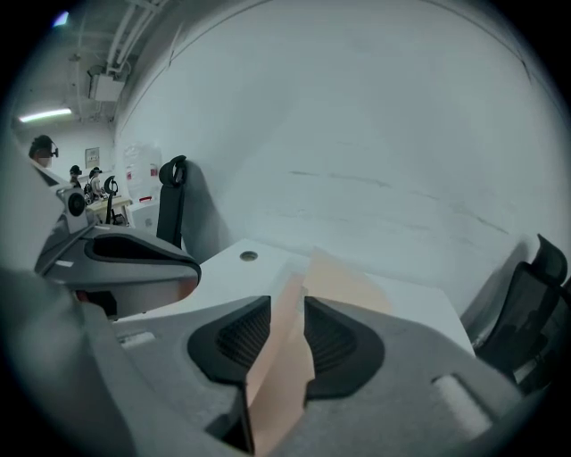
Question: Less than 230 mm between the lens and pixel 278,281? (Y/N)
Answer: N

Question: What's the distance to pixel 356,247 from the camera position in mm? Reply in plain English.
Answer: The z-distance from the camera to pixel 356,247 is 444 mm.

Question: Depth of pixel 326,131 from the viewer in mm? Reply in plain English.
Answer: The depth of pixel 326,131 is 363 mm.

Question: am i right that pixel 182,291 is further from camera than pixel 401,158
(Y/N)
Answer: N

Question: What distance is there between pixel 278,281 and pixel 326,131 in mm? Reply in plain English.
Answer: The direct distance between pixel 278,281 and pixel 326,131 works out to 493 mm.

Question: Depth estimate for pixel 403,187, please. [mm] Reply in plain English.
Answer: In camera coordinates, pixel 403,187 has a depth of 328 mm.

Question: Along the viewing direction, how far away is pixel 271,293 in mm? Reply in plain English.
Answer: The range from the camera to pixel 271,293 is 348 mm.

